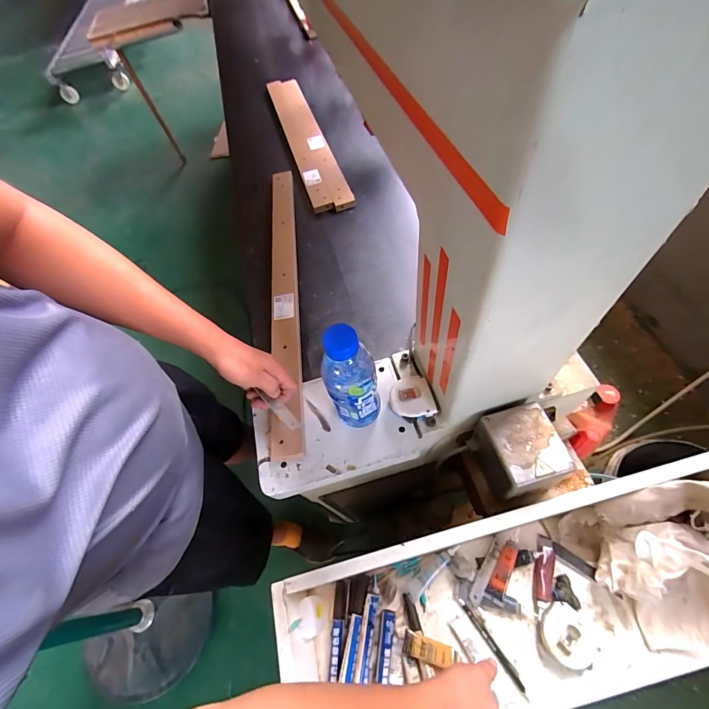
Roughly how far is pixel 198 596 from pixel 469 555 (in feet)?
3.526

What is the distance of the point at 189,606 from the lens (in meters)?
1.161

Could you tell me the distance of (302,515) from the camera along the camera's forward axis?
1.171 meters

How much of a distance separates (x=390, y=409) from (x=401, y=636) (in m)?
0.320

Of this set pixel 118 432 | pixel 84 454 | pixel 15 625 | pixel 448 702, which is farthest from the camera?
pixel 448 702

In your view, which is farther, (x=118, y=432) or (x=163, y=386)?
(x=163, y=386)

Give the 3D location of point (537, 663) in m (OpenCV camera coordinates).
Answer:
(0.250, 0.423, 0.479)

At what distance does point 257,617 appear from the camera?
1.163 metres

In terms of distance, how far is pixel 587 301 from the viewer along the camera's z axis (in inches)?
13.37

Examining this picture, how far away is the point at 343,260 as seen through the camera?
750mm

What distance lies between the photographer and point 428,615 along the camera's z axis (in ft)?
1.718

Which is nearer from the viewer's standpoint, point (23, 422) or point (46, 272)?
point (23, 422)

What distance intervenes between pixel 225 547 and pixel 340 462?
0.264 m

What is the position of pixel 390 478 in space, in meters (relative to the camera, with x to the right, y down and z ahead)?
(0.072, 0.249, 0.704)

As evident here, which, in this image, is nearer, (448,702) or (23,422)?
(23,422)

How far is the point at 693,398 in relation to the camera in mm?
1162

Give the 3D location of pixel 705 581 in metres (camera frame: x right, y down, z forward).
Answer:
(0.470, 0.304, 0.470)

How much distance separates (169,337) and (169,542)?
261mm

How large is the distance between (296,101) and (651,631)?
4.709 feet

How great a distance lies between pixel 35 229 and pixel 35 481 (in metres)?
0.268

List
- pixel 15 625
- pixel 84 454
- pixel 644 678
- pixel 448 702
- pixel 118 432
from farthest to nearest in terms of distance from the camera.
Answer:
pixel 644 678 → pixel 448 702 → pixel 118 432 → pixel 84 454 → pixel 15 625

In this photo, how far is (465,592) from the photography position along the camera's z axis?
525 mm

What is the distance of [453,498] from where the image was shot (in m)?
0.801
